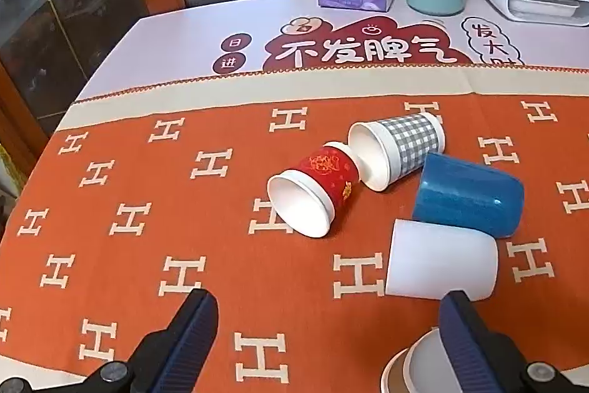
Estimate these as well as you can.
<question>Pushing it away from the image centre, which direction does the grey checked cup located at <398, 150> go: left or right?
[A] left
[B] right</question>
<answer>[B] right</answer>
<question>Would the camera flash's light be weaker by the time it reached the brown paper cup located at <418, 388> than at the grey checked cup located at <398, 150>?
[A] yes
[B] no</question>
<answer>[B] no</answer>
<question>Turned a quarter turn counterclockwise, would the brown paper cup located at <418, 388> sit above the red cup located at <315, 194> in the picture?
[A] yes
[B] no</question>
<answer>[A] yes</answer>
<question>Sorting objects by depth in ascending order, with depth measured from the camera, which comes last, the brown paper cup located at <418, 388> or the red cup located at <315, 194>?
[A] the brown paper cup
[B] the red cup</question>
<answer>[B] the red cup</answer>
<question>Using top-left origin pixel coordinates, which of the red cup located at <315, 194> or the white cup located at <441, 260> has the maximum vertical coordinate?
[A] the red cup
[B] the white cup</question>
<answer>[B] the white cup</answer>
